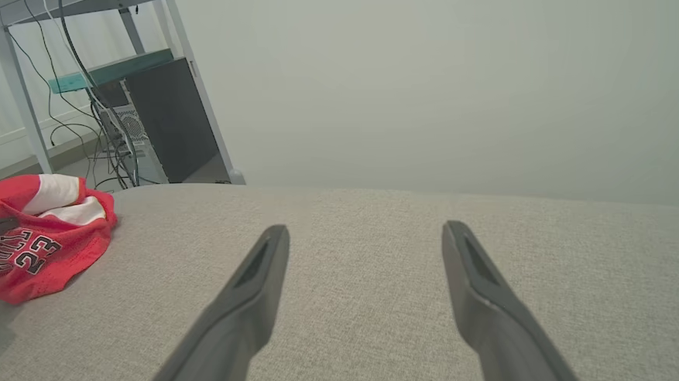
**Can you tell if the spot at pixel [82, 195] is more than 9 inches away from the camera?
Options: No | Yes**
Yes

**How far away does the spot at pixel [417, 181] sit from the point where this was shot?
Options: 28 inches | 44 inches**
28 inches

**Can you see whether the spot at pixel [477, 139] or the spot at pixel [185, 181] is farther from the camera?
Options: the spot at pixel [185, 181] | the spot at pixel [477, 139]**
the spot at pixel [185, 181]

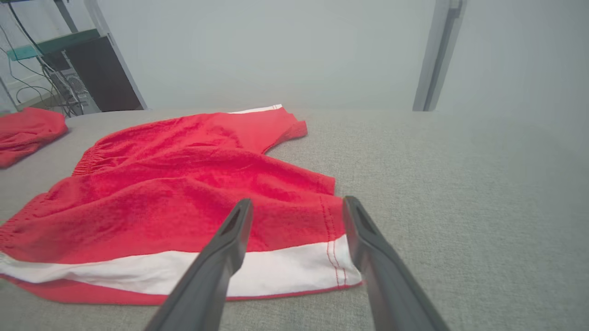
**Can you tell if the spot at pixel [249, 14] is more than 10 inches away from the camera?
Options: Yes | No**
Yes

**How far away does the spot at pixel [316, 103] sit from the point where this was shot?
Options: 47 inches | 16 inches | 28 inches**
28 inches

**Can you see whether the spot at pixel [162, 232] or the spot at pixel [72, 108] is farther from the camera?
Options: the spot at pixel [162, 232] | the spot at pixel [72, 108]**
the spot at pixel [72, 108]

